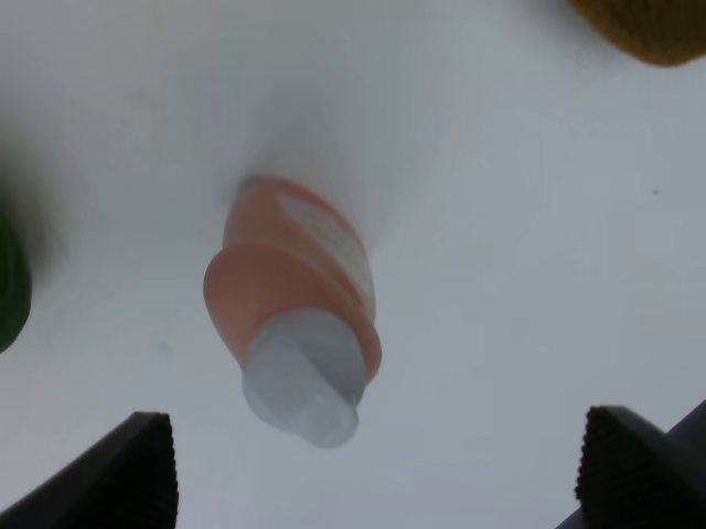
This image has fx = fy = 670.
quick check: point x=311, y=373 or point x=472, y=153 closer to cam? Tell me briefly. Point x=311, y=373 is nearer the lens.
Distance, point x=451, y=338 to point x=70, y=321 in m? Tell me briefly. My estimate is 0.145 meters.
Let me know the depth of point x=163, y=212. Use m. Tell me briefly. It's about 0.242 meters away.
